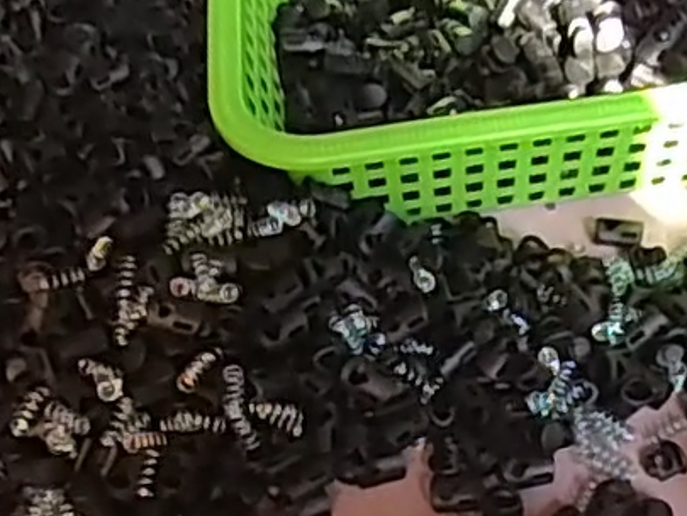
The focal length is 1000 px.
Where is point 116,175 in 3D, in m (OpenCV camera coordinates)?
(-0.091, -0.032, 0.418)

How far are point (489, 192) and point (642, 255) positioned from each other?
0.068m

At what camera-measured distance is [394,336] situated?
372 millimetres

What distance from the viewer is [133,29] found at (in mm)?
488

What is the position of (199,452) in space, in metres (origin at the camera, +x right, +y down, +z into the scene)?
(-0.049, 0.067, 0.343)

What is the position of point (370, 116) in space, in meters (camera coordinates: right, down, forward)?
(0.012, -0.059, 0.428)

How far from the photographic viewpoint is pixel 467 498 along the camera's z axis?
1.138ft

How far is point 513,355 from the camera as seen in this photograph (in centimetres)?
36.0

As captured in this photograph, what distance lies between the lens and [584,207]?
435 mm

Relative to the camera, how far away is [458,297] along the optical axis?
379mm

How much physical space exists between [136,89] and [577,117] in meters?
0.191

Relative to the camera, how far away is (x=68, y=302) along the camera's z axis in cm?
37.4

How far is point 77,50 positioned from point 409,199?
17.1 cm

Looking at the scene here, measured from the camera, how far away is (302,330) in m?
0.363

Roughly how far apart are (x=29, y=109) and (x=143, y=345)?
0.143 m

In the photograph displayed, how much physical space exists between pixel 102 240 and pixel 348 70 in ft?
0.405

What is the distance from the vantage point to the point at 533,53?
0.448m
